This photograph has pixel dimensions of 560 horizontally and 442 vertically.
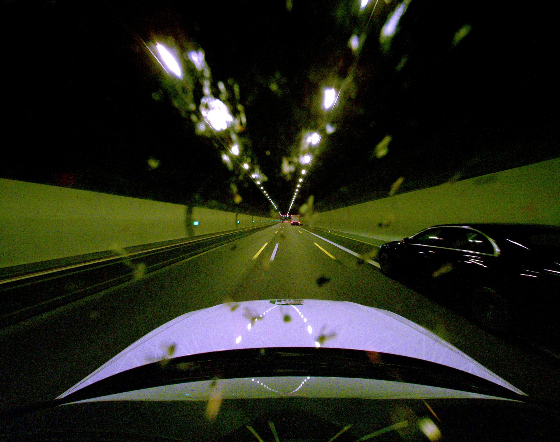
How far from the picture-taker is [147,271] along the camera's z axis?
6.37 metres

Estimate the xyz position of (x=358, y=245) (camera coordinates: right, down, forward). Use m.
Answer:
(4.37, 1.51, 12.19)

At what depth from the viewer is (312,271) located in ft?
20.8

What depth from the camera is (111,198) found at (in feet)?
37.3

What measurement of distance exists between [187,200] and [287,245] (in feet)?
39.8

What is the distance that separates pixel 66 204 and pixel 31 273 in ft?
12.5

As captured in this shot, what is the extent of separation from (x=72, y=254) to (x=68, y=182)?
10.2 feet

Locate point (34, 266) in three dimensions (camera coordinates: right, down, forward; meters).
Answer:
(-8.59, 1.60, 7.22)

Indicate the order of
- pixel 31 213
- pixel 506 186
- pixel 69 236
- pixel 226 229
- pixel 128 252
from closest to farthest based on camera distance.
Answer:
pixel 506 186
pixel 31 213
pixel 69 236
pixel 128 252
pixel 226 229

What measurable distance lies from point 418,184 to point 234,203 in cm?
2881

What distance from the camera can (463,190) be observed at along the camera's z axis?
8.27 m

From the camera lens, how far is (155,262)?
22.4 feet

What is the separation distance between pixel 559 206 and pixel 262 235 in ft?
65.3

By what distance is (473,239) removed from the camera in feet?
10.6

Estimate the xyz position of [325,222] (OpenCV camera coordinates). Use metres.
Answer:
(7.58, 0.47, 38.60)

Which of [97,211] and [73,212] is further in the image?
[97,211]

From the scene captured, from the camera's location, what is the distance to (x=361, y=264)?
7035 millimetres

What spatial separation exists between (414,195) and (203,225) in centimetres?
2099

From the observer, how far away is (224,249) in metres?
11.4

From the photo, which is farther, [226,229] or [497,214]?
[226,229]

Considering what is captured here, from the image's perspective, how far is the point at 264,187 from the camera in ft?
127

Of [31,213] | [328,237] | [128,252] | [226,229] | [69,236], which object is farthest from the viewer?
[226,229]

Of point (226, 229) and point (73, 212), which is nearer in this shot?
point (73, 212)
